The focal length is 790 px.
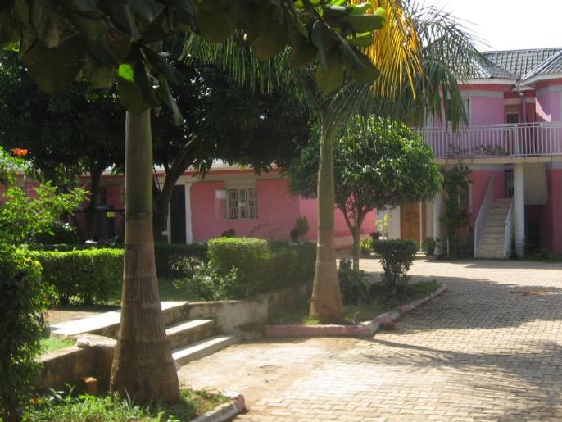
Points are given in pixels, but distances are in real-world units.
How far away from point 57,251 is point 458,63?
22.1 feet

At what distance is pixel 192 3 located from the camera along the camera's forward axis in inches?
137

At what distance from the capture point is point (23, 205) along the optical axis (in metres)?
12.4

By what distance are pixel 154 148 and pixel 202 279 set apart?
5.31 metres

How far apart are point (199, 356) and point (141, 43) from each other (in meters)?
6.41

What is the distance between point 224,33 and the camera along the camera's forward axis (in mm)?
4173

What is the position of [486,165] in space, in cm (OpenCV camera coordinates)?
(727, -160, 2746)

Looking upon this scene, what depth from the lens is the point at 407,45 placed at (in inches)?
368

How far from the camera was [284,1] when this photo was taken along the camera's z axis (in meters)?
4.06

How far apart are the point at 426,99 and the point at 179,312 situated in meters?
4.61

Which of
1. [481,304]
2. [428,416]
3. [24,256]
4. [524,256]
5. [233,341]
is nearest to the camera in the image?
[24,256]

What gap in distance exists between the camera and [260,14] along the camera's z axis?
4073mm

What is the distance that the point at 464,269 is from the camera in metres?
22.0

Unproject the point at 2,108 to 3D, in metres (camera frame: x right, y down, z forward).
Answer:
(-5.24, -1.93, 15.29)

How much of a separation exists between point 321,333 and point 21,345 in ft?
21.7

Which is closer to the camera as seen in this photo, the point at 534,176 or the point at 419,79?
the point at 419,79

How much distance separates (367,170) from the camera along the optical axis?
16.6 metres

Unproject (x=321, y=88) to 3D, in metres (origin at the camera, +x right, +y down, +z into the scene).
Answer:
(0.22, -0.67, 4.27)

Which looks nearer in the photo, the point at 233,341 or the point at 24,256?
the point at 24,256

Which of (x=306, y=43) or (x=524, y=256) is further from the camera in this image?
(x=524, y=256)

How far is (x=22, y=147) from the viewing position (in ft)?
51.6

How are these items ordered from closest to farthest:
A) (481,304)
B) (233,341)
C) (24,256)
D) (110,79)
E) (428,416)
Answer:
(110,79) < (24,256) < (428,416) < (233,341) < (481,304)

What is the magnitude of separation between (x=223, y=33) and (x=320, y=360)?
6084 mm
